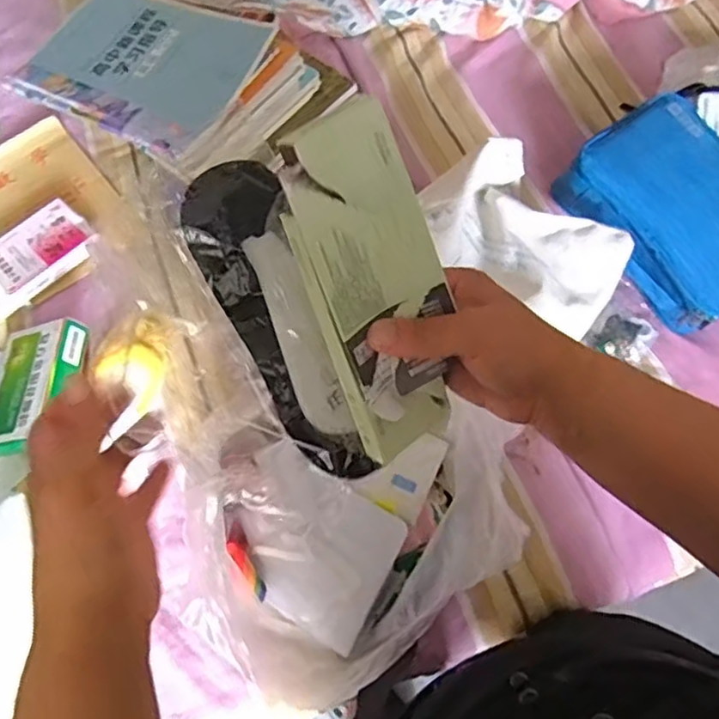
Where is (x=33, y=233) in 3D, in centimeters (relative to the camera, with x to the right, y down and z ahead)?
(-44.4, -17.2, 85.8)

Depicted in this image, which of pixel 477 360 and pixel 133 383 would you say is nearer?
pixel 477 360

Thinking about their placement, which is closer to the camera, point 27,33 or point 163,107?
point 163,107

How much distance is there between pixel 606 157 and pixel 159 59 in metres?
0.574

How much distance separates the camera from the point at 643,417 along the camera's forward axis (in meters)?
0.337

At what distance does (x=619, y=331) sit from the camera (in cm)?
84.5

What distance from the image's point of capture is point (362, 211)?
0.313 metres

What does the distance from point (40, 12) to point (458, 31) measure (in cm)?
69.4

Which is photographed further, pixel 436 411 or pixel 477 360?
pixel 436 411

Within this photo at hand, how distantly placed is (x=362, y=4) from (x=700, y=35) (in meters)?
0.547

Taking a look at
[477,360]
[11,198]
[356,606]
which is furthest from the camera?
[11,198]

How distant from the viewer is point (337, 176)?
30.2 centimetres

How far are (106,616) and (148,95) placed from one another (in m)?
0.669

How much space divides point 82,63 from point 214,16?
0.185 meters

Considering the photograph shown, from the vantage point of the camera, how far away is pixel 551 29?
39.36 inches

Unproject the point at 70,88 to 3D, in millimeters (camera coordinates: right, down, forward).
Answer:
(-369, -344, 788)

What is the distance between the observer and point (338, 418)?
38.6cm

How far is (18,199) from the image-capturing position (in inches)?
36.05

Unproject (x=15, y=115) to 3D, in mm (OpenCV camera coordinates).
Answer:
(-534, -378, 961)

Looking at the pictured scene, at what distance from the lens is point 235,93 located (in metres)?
0.761

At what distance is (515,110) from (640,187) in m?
0.262

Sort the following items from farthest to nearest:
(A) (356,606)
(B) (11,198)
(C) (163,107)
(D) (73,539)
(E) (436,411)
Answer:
(B) (11,198) → (C) (163,107) → (A) (356,606) → (E) (436,411) → (D) (73,539)

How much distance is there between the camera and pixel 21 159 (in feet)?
3.080
